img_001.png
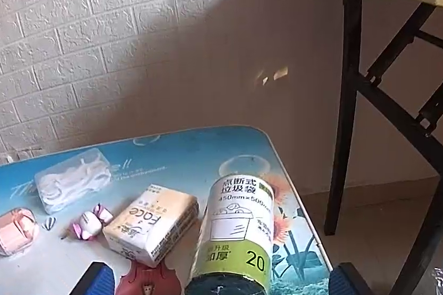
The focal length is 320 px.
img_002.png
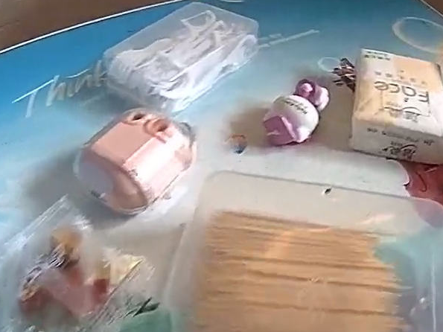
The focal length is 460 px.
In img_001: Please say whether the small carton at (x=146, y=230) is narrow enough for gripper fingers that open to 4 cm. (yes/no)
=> No
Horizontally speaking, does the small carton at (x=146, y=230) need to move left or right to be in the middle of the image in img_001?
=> Right
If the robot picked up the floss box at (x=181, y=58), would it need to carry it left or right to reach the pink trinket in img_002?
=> Right
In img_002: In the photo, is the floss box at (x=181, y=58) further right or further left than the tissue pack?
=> Left
